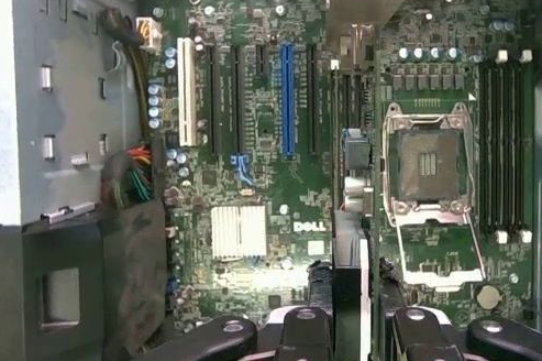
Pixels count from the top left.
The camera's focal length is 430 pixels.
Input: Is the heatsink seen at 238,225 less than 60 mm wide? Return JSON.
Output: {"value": true}
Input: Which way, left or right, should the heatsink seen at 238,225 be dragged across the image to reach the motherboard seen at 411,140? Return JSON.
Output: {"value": "right"}
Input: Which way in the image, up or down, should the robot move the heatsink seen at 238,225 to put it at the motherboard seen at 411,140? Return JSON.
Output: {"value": "up"}
